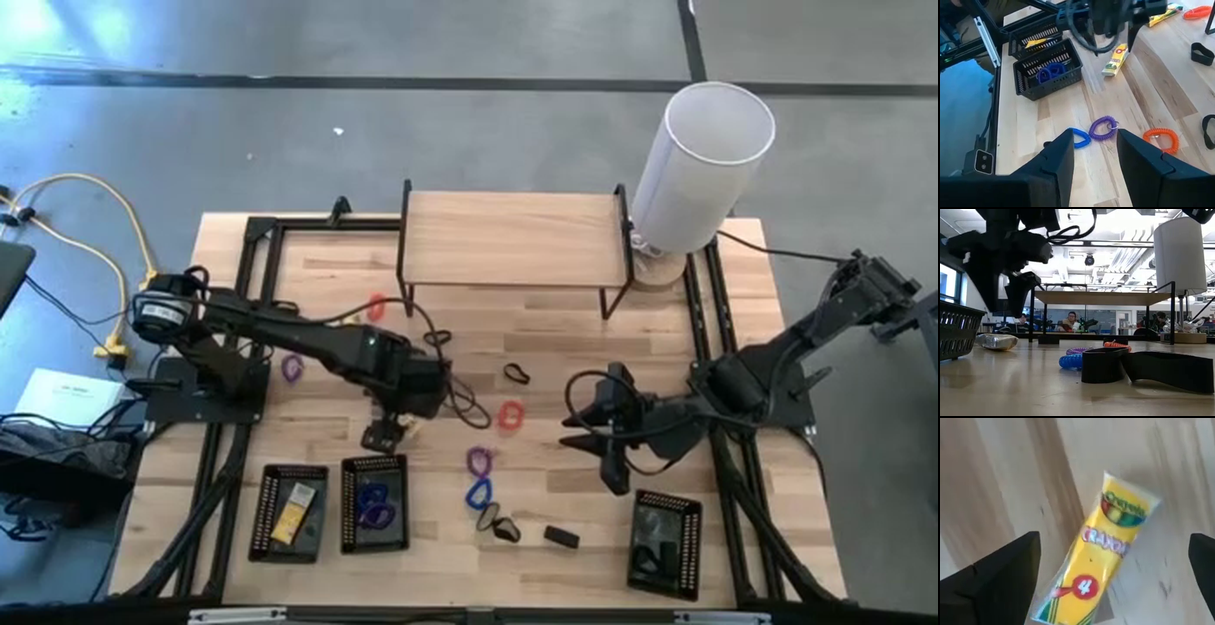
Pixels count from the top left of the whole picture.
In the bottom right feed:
Say the depth of the yellow crayon packet at 1093,554. Give it in inches.
6 in
wrist view, fingers at the yellow crayon packet at 1093,554, up or down?
down
